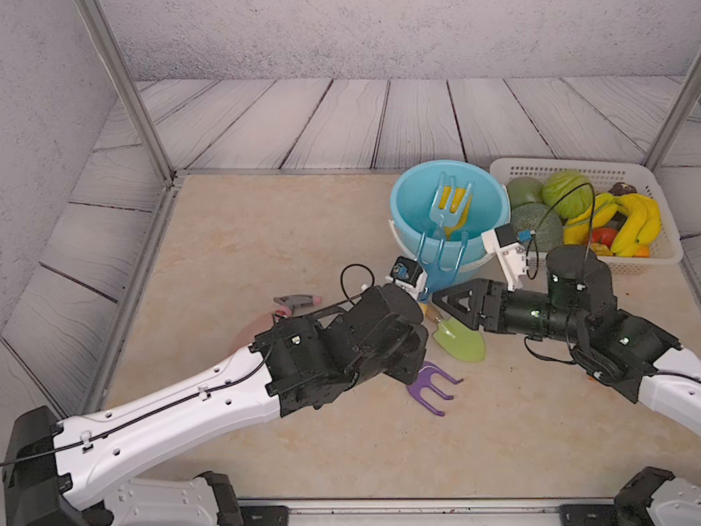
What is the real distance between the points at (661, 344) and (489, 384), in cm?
40.2
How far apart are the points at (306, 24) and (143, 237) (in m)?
0.608
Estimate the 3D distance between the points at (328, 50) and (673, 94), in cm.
74.6
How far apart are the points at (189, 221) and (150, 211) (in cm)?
12.5
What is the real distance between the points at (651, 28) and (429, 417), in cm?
84.4
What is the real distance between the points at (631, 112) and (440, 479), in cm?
87.3
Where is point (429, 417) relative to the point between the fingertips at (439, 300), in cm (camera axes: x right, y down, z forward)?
-0.2, 22.1, 13.1
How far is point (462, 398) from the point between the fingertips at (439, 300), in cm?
25.7
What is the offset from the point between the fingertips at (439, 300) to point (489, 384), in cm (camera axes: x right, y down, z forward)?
10.8, 18.0, 17.5
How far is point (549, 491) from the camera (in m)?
0.787
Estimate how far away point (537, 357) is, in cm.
66.3
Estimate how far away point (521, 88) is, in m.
1.097
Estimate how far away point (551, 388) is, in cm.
88.8
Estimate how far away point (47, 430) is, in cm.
42.0
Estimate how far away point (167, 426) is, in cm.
43.5
